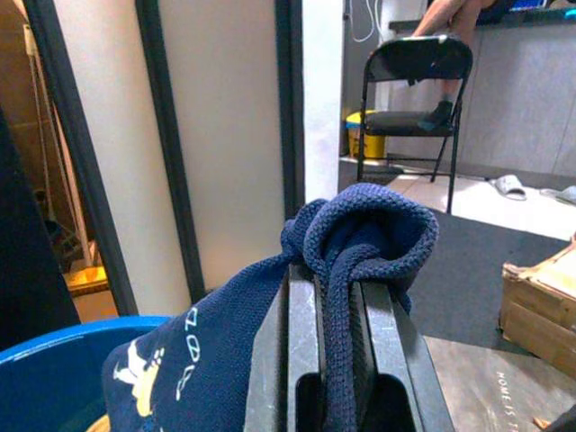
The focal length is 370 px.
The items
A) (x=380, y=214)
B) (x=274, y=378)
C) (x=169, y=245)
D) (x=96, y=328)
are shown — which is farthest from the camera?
(x=169, y=245)

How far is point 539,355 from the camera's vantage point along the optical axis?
82.6cm

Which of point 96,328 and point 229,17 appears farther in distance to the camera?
point 229,17

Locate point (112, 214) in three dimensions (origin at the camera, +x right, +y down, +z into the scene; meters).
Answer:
(-0.326, 0.004, 0.678)

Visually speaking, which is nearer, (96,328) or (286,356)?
(286,356)

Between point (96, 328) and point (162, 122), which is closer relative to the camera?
point (96, 328)

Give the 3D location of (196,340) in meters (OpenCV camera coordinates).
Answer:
(-0.033, 0.046, 0.131)

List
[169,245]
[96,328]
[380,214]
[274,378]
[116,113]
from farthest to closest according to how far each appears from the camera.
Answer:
[169,245] > [116,113] > [96,328] > [380,214] > [274,378]

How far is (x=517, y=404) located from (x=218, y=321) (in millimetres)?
859

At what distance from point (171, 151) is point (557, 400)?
0.97 metres

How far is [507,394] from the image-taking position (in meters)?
0.76

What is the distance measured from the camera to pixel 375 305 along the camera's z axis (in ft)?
0.25

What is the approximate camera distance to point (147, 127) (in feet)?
2.54

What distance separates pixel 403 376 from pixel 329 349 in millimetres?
16

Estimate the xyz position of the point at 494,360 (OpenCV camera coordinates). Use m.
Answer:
(0.472, 0.339, 0.834)

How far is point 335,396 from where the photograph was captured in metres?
0.07

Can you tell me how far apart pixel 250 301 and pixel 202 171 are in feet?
2.67

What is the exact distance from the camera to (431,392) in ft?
0.22

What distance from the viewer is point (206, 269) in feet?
3.29

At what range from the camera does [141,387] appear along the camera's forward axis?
0.18 meters

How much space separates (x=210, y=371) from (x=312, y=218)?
0.07 meters

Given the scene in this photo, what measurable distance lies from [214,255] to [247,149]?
300 mm

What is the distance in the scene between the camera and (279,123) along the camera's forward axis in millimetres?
927
